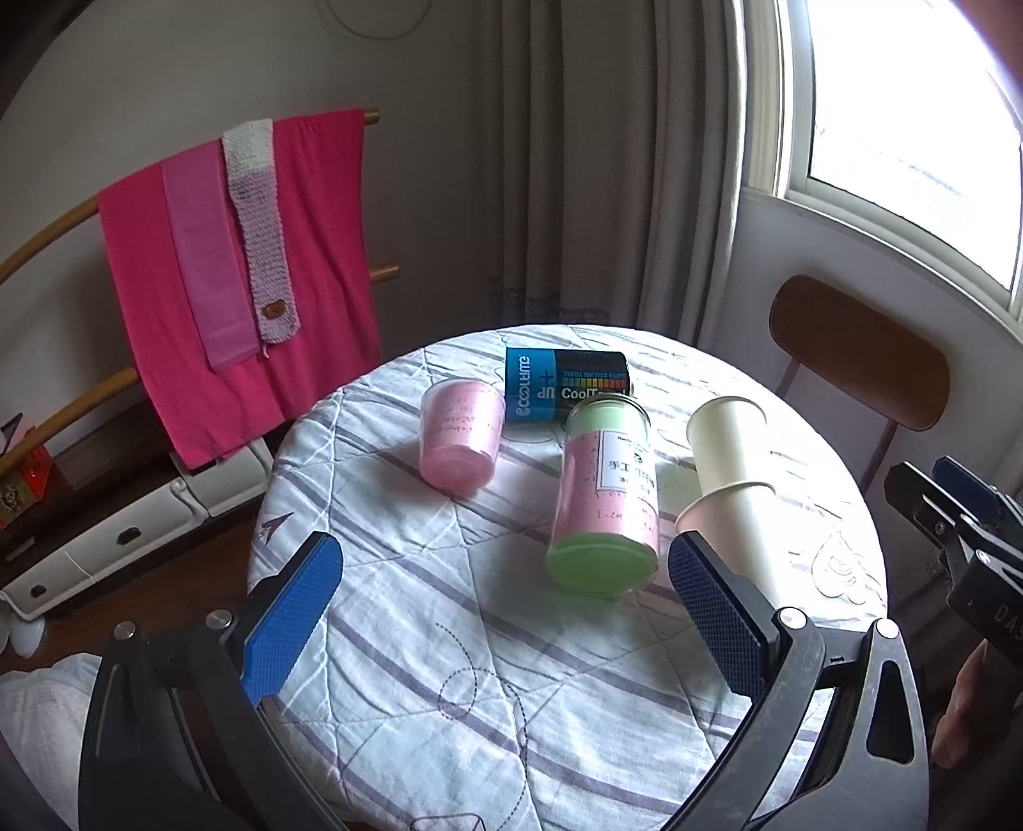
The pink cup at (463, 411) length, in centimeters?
Roughly 8.8 cm.
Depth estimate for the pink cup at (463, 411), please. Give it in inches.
I'd say 11.3 in.
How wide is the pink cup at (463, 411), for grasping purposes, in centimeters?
Roughly 5.8 cm.
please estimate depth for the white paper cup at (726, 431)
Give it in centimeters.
Roughly 26.1 cm.
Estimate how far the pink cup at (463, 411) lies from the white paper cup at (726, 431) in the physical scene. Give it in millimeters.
Roughly 198 mm.
